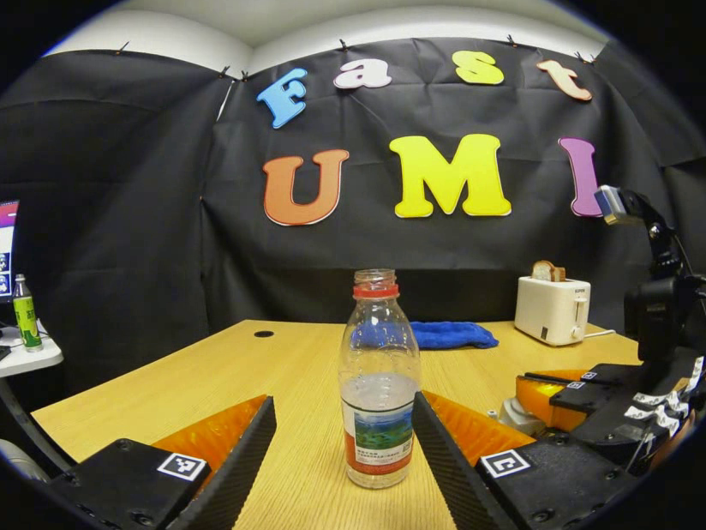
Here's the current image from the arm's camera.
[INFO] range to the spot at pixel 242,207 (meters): 0.831
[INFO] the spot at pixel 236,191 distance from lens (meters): 0.840
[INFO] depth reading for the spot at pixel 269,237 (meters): 0.804
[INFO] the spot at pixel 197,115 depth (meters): 0.801
